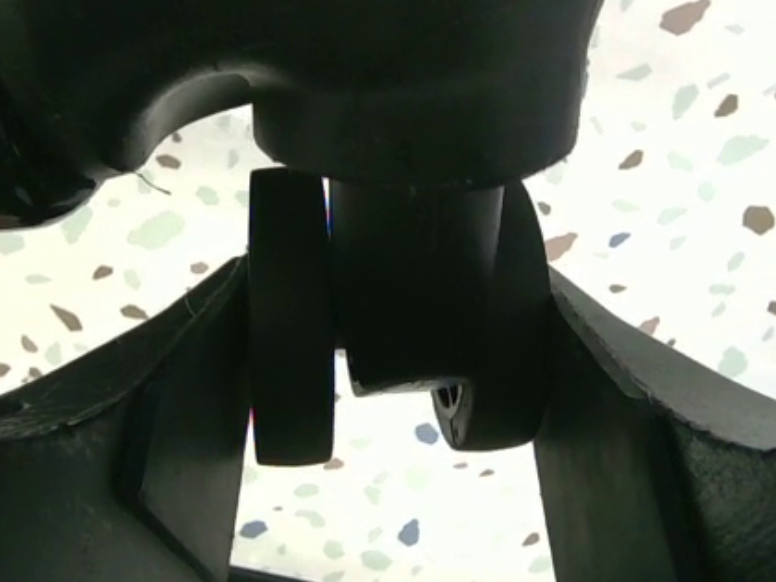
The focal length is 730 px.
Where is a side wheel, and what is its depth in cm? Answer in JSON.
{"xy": [291, 305], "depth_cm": 11.4}
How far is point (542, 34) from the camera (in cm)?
8.9
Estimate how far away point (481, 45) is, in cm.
8.8
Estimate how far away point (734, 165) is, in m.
0.344
